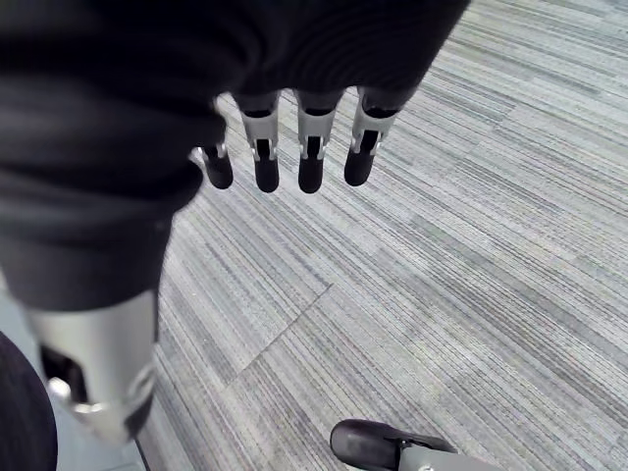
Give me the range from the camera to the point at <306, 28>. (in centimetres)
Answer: approx. 6.4 cm
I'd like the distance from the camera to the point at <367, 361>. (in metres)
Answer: approx. 0.547 m
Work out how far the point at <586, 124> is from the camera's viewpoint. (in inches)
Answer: approx. 27.0 in
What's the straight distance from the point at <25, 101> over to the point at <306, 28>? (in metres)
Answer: approx. 0.052 m
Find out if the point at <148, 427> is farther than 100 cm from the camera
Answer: no
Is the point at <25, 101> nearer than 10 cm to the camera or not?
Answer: yes
